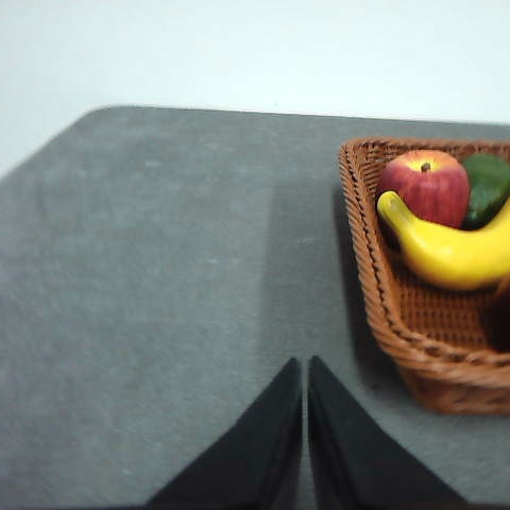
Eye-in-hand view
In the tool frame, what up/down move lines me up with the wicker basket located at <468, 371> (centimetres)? 4.8 down
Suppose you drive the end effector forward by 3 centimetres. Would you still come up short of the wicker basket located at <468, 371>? Yes
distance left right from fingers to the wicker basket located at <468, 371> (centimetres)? 6.8 to the right
